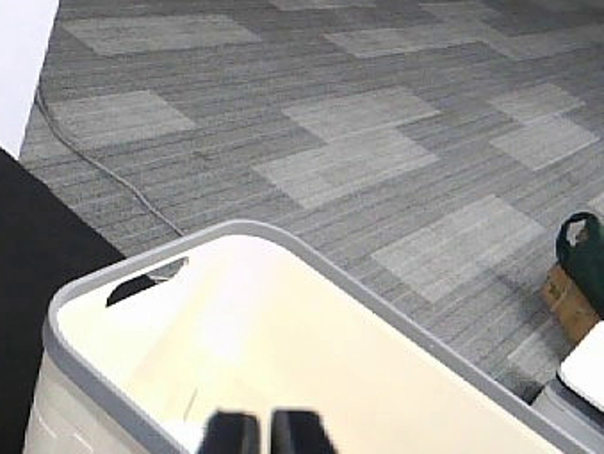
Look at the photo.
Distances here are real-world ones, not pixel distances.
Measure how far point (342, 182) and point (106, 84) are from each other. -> around 87 cm
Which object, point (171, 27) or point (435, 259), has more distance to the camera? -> point (171, 27)
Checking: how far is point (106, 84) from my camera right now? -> around 296 cm
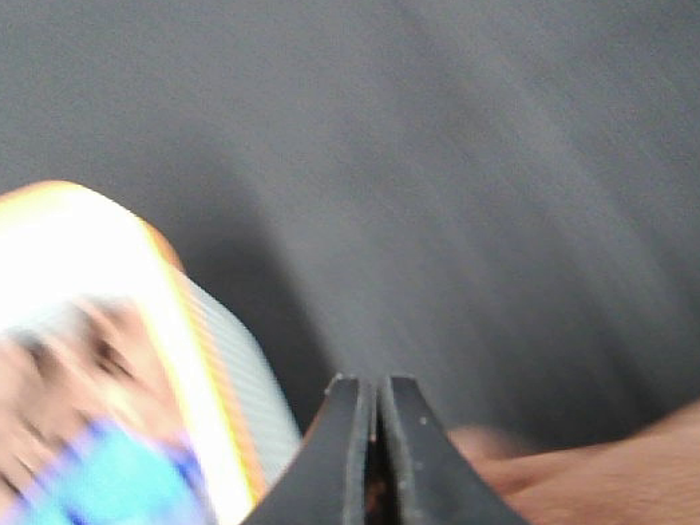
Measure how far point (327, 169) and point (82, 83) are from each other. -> around 19 cm
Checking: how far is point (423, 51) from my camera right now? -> around 42 cm
